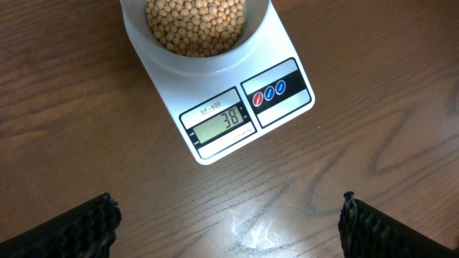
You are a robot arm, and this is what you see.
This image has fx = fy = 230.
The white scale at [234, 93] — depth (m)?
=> About 0.247 m
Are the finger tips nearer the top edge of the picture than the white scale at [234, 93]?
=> No
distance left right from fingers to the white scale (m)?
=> Right by 0.004 m
